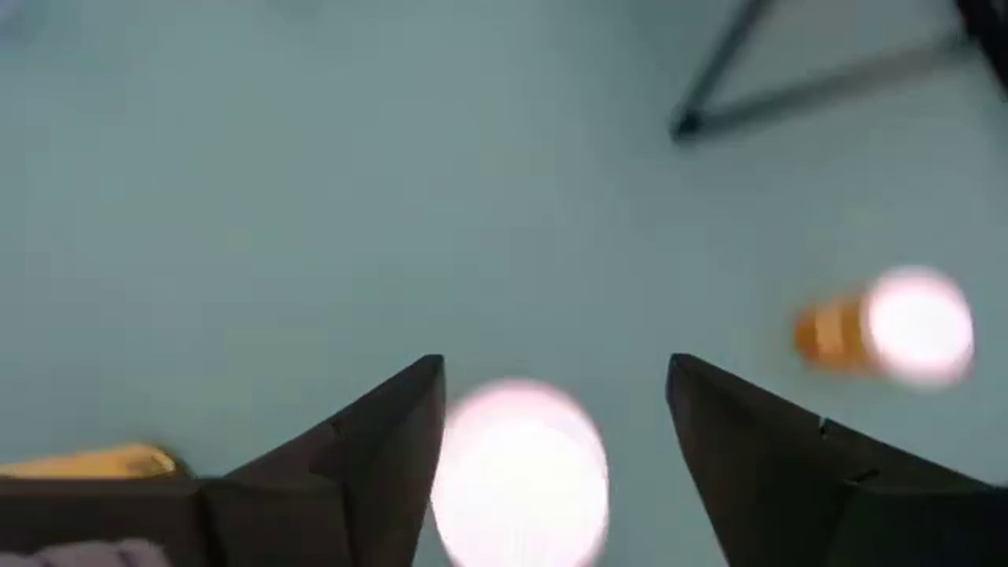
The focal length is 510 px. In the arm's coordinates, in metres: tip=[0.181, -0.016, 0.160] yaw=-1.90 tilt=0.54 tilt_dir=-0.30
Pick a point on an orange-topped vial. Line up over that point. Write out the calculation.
Orange-topped vial: pixel (885, 328)
Spot straight below the gripper: (529, 377)
Offset right in the picture ≈ 0.155 m
Offset up in the picture ≈ 0.021 m
Picture right, in the arm's axes = (cos(yaw), sin(yaw)) = (cos(-1.90), sin(-1.90)) = (-0.323, -0.946)
Picture up, in the arm's axes = (-sin(yaw), cos(yaw)) = (0.946, -0.323)
Move = offset right · picture right + offset up · picture up = 0.155 · (-0.323, -0.946) + 0.021 · (0.946, -0.323) = (-0.030, -0.153) m
Goal = tip + move = (0.181, -0.016) + (-0.030, -0.153) = (0.151, -0.169) m
Length of the move = √((-0.030)² + (-0.153)²) = 0.156 m
Already lined up (within 0.02 m)? 0.156 ≥ 0.02, so no
